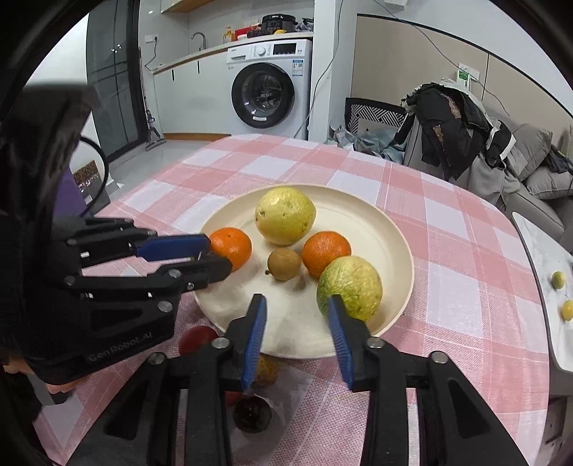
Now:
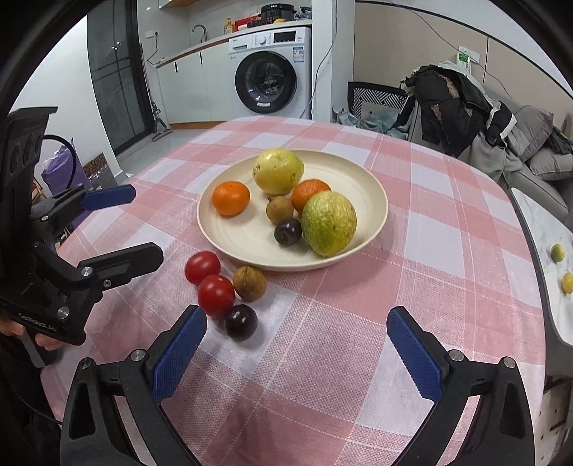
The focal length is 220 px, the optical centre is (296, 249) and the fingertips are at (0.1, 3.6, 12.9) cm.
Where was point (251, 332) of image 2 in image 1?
[264, 426]
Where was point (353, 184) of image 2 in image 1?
[369, 231]
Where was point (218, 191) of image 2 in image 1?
[214, 242]
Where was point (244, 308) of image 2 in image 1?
[254, 402]
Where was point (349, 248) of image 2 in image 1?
[373, 326]
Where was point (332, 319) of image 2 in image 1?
[352, 403]
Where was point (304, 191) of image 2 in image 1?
[319, 248]
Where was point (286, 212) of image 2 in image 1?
[293, 267]
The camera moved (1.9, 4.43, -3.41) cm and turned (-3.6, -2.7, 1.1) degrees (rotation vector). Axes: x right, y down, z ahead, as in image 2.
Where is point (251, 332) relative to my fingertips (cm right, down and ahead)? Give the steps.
Same point in image 1: (264, 426)
Lens distortion: too large to triangulate
Estimated depth ~ 14.1 cm
Right of the camera ~ -3.1 cm
Down from the camera ~ 5.7 cm
From the fingertips = (right, down, depth) - fingertips = (-3.1, 5.7, 14.1) - (0.1, 3.6, 12.9) = (-3.2, 2.1, 1.2) cm
Would closing now pinch that exact spot? no
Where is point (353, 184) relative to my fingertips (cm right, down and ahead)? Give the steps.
Same point in image 1: (369, 231)
Lens distortion: too large to triangulate
Estimated depth ~ 25.4 cm
Right of the camera ~ 7.0 cm
Down from the camera ~ -7.8 cm
From the fingertips = (right, down, depth) - fingertips = (7.0, -7.8, 25.4) - (0.1, 3.6, 12.9) = (6.9, -11.4, 12.5) cm
Would closing now pinch that exact spot? no
